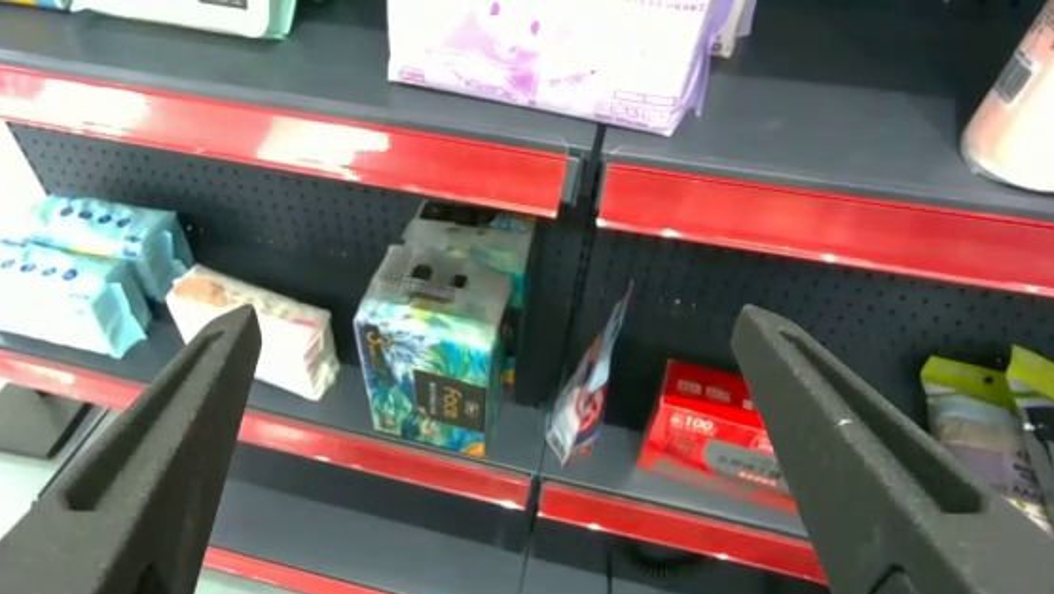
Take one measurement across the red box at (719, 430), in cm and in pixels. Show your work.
Real size ≈ 10.4 cm
Endpoints: (712, 474), (729, 375)
Apparent size = √((729 − 712)² + (474 − 375)²) = 100 px
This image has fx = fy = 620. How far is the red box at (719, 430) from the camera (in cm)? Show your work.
Distance = focal length × real size ÷ apparent size = 620 × 10.4 ÷ 100 = 64.5 cm
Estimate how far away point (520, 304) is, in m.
0.623
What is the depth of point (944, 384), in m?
0.713
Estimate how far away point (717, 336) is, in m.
0.792
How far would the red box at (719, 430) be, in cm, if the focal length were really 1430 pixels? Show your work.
Distance = focal length × real size ÷ apparent size = 1430 × 10.4 ÷ 100 = 148.7 cm
